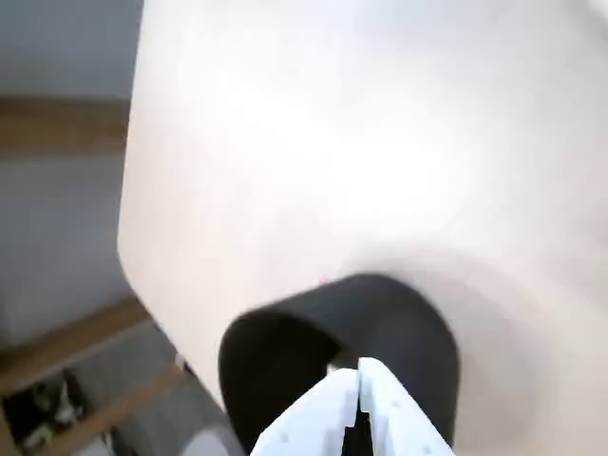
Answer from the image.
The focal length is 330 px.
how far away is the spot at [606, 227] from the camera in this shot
about 153 millimeters
